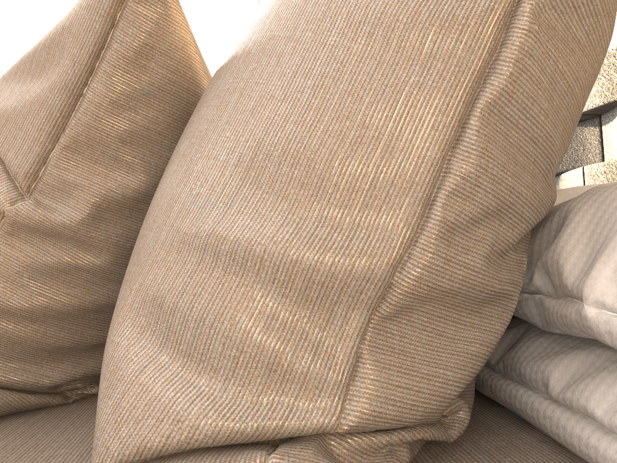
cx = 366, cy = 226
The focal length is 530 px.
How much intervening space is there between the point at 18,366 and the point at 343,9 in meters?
0.45

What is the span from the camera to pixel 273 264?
294 mm

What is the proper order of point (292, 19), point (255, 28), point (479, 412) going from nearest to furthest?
1. point (292, 19)
2. point (255, 28)
3. point (479, 412)

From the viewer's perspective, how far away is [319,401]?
0.93ft

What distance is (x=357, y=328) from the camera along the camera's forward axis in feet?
0.97

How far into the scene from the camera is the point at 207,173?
0.33 m

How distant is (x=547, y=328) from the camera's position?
39 cm

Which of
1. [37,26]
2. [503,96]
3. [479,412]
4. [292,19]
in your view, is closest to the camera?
[503,96]

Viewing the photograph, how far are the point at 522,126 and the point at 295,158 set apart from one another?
0.14 meters

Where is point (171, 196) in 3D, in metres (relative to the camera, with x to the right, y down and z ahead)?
(-0.13, -0.02, 0.35)

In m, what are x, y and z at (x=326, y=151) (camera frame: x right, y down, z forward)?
(-0.02, -0.04, 0.30)

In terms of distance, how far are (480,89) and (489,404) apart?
282 millimetres

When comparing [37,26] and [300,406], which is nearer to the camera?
[300,406]

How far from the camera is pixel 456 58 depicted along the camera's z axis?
302 mm

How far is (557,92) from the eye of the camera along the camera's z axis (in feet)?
1.11

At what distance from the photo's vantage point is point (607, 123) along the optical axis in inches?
40.0

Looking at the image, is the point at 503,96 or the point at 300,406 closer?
the point at 300,406

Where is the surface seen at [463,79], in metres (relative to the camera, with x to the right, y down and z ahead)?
(0.06, -0.08, 0.30)

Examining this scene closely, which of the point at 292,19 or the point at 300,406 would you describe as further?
the point at 292,19

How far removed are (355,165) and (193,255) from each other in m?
0.11

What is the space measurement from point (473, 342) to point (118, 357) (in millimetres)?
213

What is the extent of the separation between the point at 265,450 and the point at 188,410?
1.8 inches

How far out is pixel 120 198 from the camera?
47 cm
